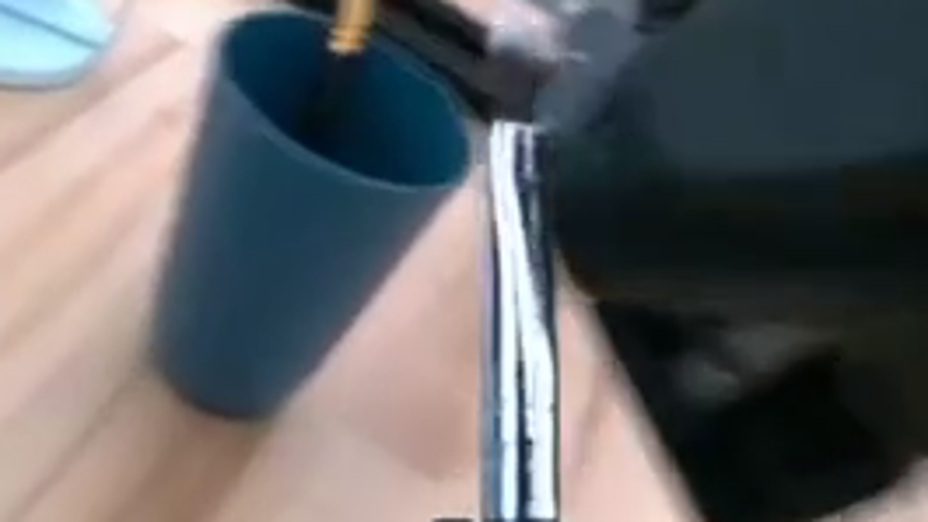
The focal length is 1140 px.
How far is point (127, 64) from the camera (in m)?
0.515
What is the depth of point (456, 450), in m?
0.442
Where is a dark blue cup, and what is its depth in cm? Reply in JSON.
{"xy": [288, 208], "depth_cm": 32.3}
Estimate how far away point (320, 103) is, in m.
0.373
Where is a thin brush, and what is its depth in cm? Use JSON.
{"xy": [506, 345], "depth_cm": 9.6}
